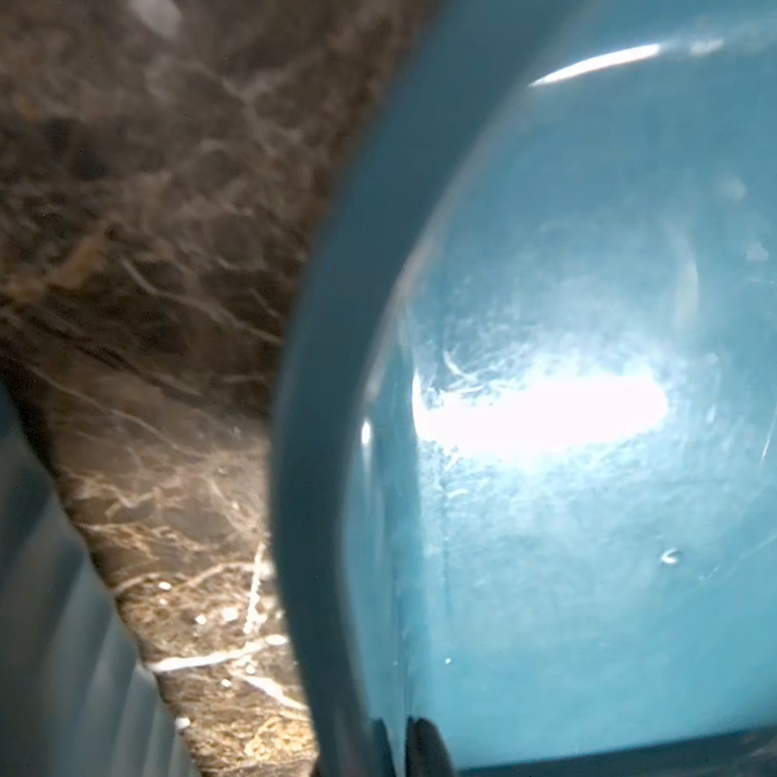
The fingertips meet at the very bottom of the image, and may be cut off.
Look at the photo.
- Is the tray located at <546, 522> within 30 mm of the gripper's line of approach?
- No.
